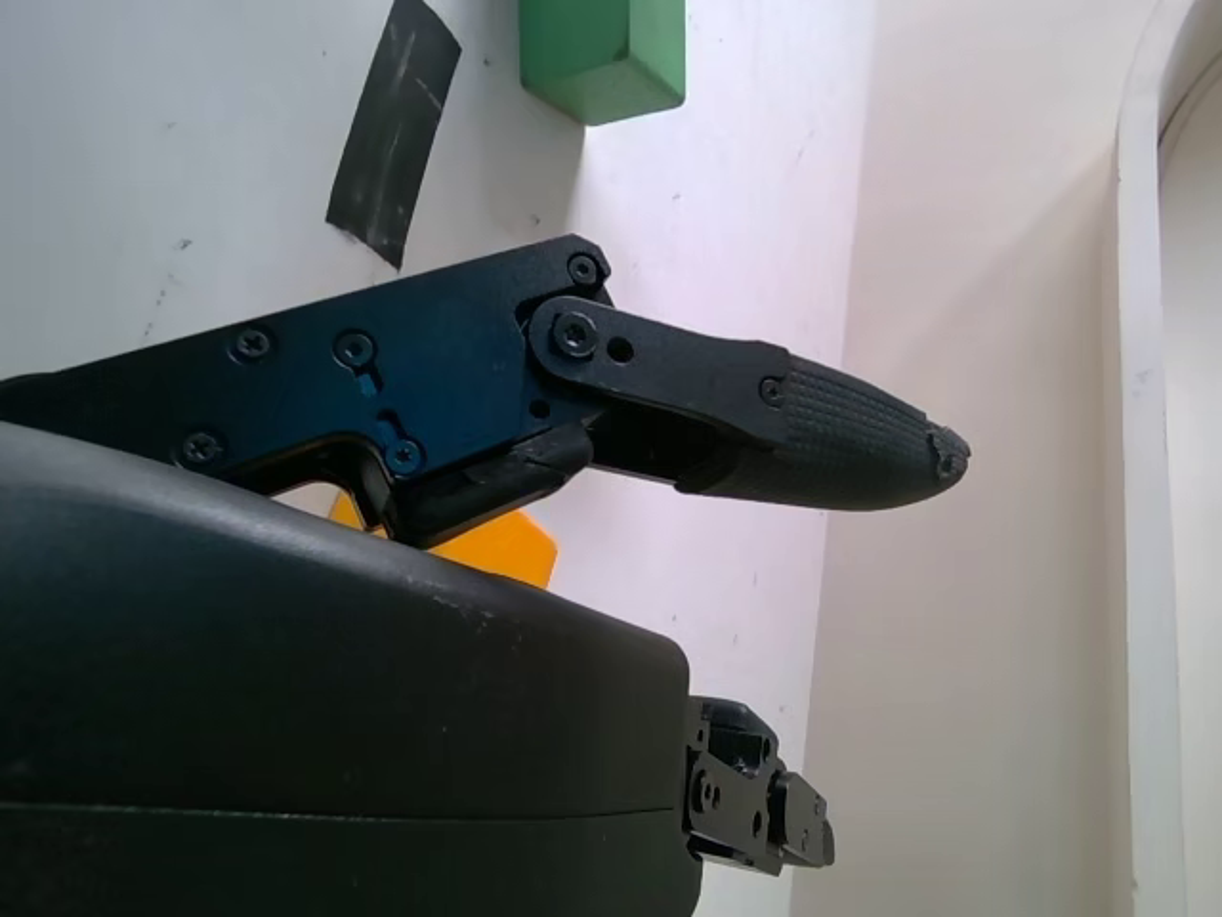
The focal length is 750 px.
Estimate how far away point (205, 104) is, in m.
0.17
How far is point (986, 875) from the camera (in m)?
0.55
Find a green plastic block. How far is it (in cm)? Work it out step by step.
Pixel: (600, 58)
Endpoints: (520, 63), (684, 63)
Apparent span = 684 - 520 = 164 px
Actual span ≈ 5.9 cm
Depth = focal length * actual span / apparent span = 750 * 5.9 / 164 = 27.0 cm
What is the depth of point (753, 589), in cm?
47.3
